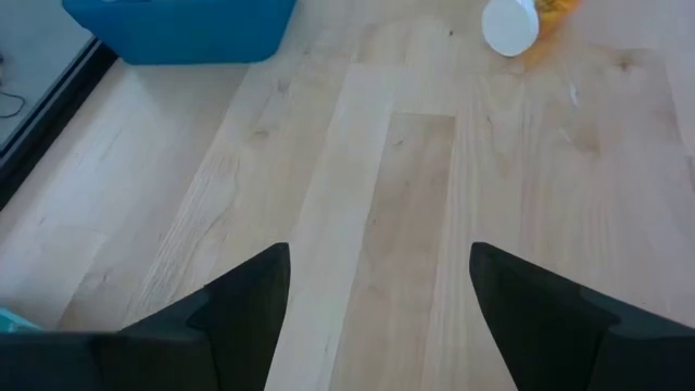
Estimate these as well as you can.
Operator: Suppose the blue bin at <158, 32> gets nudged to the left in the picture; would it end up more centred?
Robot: no
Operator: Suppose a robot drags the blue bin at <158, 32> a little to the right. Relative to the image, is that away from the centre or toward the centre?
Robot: toward the centre
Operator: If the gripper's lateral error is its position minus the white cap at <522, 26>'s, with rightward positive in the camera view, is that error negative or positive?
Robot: negative
